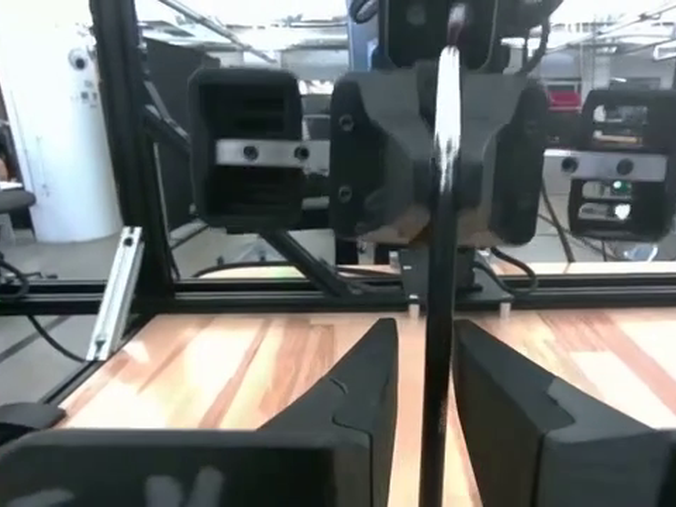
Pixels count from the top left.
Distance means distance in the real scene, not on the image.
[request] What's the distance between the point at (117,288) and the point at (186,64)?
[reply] 342.0 cm
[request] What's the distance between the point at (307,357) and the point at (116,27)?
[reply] 37.8 cm
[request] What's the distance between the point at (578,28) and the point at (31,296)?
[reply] 477.5 cm
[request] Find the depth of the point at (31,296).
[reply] 58.7 cm
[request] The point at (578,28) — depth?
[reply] 400.1 cm
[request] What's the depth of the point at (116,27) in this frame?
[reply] 47.5 cm
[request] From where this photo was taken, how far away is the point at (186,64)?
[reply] 348.0 cm
